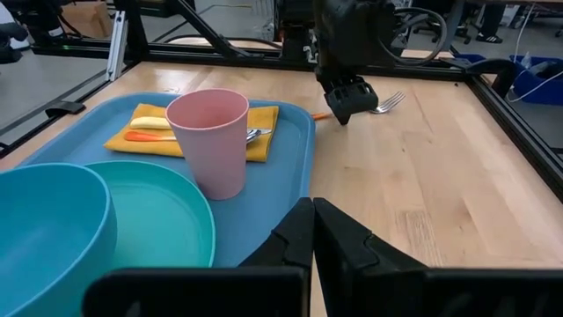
Taking depth into account, the surface at (536, 115) and the surface at (323, 15) are 268.4 cm apart.
The surface at (323, 15) sits 30.6 cm from the camera.
Along the camera's viewing axis, the surface at (536, 115) is 218.2 cm out.
